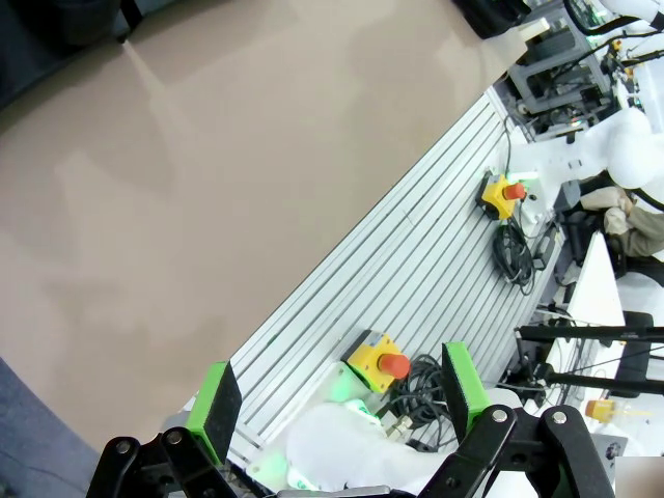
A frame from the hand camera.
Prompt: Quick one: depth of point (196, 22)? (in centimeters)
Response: 37.0 cm

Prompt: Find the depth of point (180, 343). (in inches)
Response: 14.1 in

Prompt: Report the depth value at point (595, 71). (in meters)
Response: 1.778 m

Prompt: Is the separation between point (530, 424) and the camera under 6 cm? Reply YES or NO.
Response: NO

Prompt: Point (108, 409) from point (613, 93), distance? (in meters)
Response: 3.021 m

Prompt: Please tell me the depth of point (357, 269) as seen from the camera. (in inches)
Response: 25.4 in

